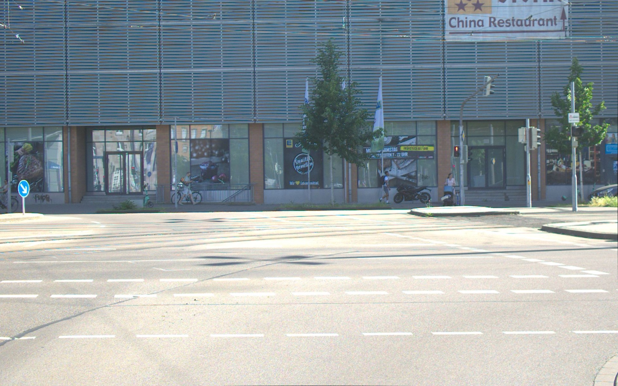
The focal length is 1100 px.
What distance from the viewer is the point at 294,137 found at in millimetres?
63197

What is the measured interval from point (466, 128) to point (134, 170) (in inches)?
782

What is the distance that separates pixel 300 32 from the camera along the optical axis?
62448mm

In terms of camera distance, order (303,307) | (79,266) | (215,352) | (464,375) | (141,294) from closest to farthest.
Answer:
(464,375) < (215,352) < (303,307) < (141,294) < (79,266)

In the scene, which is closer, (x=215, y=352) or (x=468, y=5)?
(x=215, y=352)

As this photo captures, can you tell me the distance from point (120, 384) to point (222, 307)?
4.21m

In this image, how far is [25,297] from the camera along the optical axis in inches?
509

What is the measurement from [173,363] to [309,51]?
54632 mm

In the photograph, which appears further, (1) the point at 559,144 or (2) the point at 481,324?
(1) the point at 559,144

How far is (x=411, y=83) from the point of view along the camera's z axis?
62249mm

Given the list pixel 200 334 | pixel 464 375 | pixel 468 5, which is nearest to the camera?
pixel 464 375

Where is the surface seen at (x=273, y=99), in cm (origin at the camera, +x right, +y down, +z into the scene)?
(-188, -506, 6252)

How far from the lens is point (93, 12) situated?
6300cm

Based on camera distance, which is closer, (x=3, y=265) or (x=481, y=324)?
(x=481, y=324)

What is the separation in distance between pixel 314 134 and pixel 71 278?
39823mm

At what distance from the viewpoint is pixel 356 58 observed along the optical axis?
62.4 m

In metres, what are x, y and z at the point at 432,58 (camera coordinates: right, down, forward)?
(7.09, -7.32, 62.30)

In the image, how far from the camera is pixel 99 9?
62.9 m

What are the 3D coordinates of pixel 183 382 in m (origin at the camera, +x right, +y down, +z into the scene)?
(-0.90, 1.40, 8.01)

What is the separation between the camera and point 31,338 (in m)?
9.95

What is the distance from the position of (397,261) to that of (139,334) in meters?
7.92

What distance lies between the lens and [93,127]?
214ft

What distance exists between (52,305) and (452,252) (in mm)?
9348
